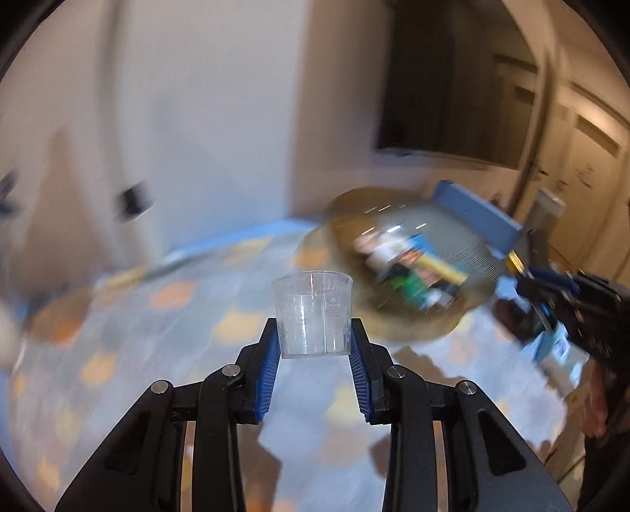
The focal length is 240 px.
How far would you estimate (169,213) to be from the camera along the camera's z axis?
31.6cm

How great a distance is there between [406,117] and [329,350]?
0.354m

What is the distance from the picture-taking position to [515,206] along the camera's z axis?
125.5cm

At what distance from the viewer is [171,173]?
11.12 inches

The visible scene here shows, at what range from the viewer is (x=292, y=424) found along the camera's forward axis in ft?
0.601

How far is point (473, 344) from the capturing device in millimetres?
257

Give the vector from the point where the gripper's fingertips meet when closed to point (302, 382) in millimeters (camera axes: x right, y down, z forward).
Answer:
(-9, 82, 85)

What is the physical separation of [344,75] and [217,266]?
0.360 m

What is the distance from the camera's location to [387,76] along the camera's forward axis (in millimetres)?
249

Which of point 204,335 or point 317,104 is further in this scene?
point 317,104

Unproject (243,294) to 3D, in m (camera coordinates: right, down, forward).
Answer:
(-0.083, 0.039, 0.284)

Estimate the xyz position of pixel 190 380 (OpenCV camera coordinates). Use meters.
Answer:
(-0.119, 0.115, 0.194)

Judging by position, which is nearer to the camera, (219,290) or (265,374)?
(265,374)

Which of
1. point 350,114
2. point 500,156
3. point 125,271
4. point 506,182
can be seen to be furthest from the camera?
point 506,182

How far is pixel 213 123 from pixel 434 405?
0.362 m

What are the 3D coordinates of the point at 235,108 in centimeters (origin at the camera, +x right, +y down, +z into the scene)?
(-10.7, -21.3, 27.4)

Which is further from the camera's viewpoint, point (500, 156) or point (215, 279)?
point (500, 156)

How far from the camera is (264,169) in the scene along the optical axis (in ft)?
1.184

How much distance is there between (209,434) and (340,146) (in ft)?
1.461

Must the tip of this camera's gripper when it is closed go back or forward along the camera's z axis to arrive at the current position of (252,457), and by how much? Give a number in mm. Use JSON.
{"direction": "forward", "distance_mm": 23}

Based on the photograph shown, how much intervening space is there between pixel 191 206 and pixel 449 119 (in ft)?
1.594

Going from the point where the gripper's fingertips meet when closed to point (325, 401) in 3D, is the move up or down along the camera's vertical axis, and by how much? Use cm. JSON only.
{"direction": "down", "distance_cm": 9.7}

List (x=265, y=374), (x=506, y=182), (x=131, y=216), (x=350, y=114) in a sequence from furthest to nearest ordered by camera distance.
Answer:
(x=506, y=182), (x=350, y=114), (x=131, y=216), (x=265, y=374)

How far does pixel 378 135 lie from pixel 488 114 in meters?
0.401

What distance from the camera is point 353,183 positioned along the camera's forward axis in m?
0.477

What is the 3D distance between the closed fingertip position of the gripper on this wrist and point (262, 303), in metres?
0.163

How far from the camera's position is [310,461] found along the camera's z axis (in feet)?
0.517
